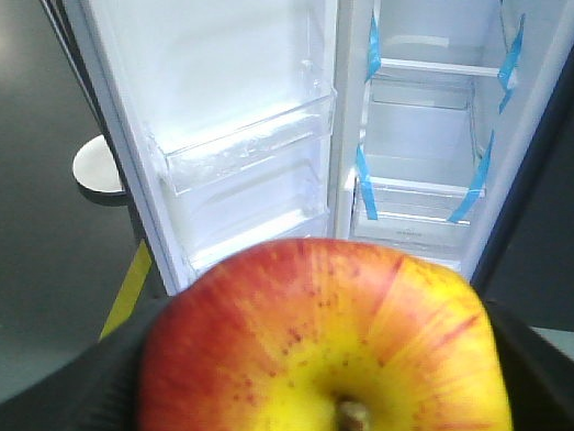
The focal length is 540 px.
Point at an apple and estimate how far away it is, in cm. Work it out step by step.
Location: (319, 360)
Edge pixels: (143, 361), (497, 361)
Size in pixels = 497 − 143 = 354 px
Physical size ≈ 6.0 cm
Distance = focal length × physical size / size in pixels = 540 × 6.0 / 354 = 9.2 cm
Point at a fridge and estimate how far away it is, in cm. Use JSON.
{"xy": [258, 66], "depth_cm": 79.5}
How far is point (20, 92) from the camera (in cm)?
200.0
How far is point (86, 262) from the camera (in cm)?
151.3
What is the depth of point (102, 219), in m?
1.613
